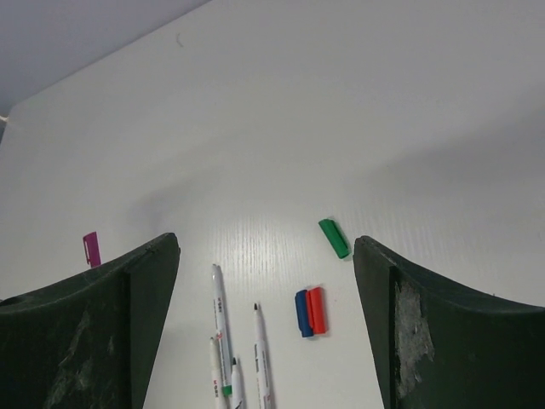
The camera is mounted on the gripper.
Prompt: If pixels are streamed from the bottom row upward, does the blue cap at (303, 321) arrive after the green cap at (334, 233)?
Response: no

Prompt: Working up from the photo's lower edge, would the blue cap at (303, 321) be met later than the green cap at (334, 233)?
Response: no

